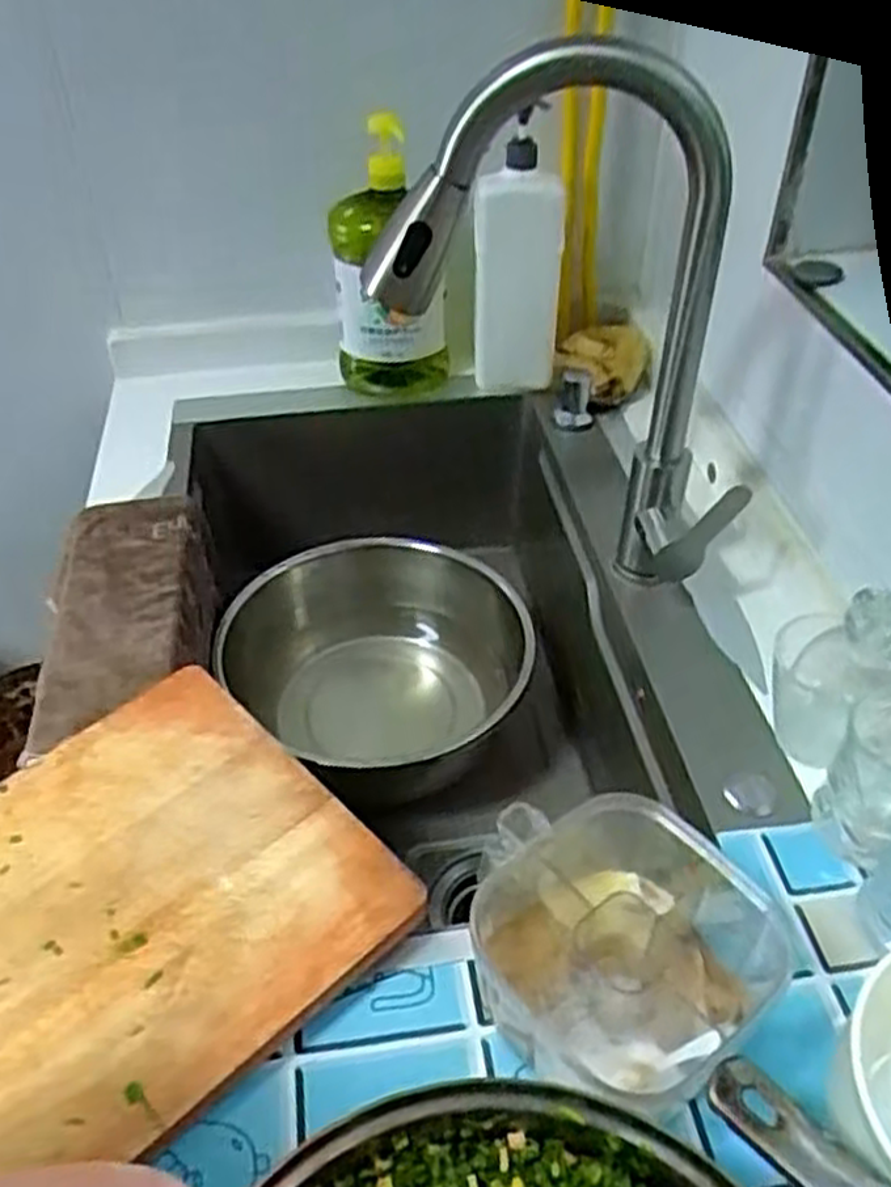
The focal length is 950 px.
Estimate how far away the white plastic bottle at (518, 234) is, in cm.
97.2
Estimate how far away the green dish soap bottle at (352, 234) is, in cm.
96.5
